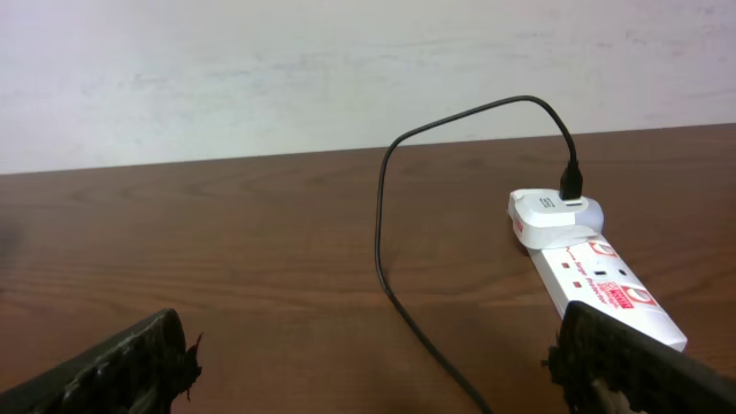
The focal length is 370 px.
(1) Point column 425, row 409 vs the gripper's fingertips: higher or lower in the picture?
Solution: In the picture, point column 425, row 409 appears lower than the gripper's fingertips.
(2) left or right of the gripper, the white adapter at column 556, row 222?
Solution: I'm going with right.
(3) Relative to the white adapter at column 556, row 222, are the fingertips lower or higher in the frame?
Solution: The fingertips are lower in the frame.
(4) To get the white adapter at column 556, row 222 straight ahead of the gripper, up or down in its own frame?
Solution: Move down.
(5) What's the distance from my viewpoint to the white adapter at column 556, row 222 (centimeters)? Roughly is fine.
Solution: It's roughly 32 cm from the lens.
